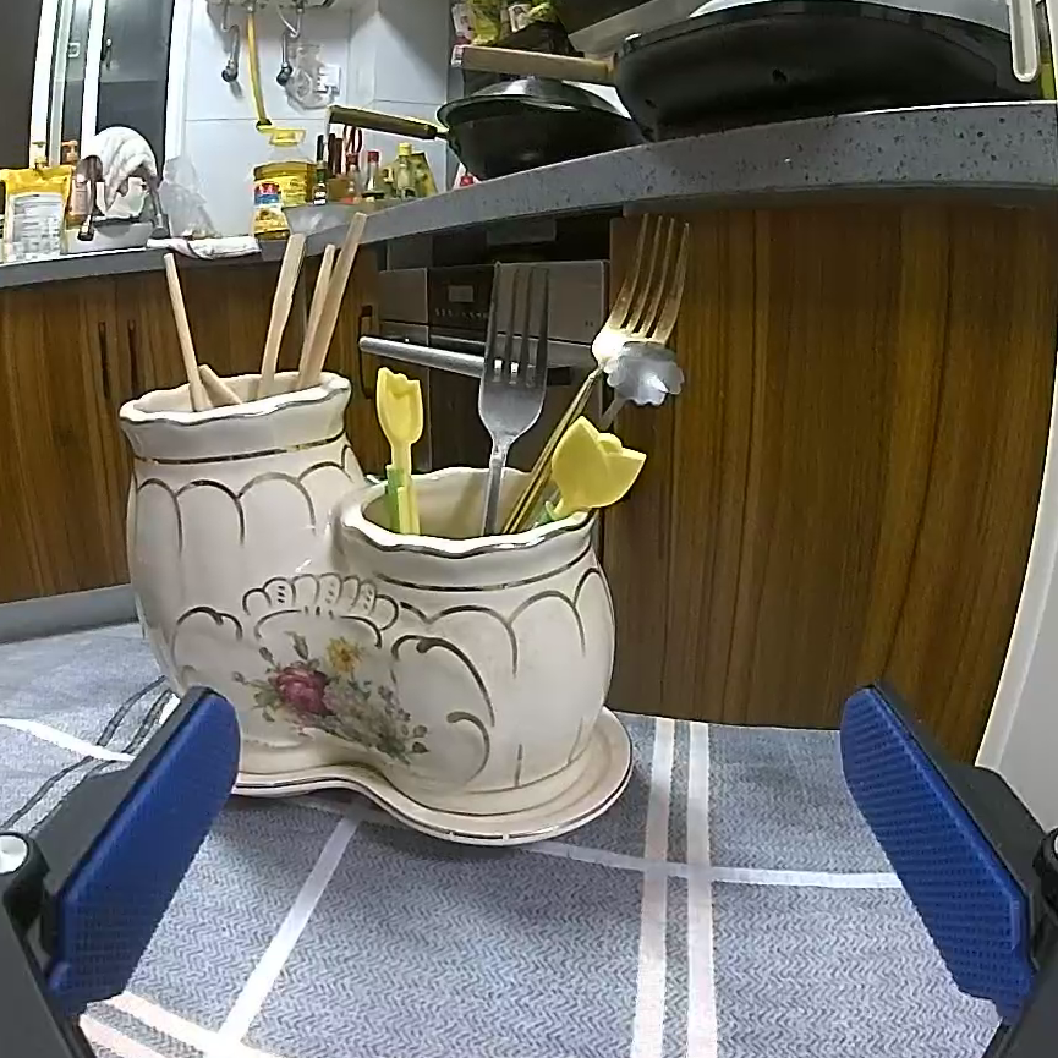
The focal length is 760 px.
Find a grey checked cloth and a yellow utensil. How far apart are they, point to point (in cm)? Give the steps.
Grey checked cloth: at (680, 1035), depth ≈ 16.2 cm
Yellow utensil: at (592, 472), depth ≈ 21.1 cm
Offset across the image ≈ 15.5 cm
Depth offset = 21.1 - 16.2 = 4.9 cm
Straight-line distance = √(offset across the image² + depth offset²) = √(15.5² + 4.9²) = 16.3 cm
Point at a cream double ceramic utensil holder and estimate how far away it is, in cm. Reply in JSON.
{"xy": [429, 676], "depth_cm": 20.8}
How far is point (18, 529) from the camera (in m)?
1.30
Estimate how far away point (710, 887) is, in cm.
22.0
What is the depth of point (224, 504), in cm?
21.7
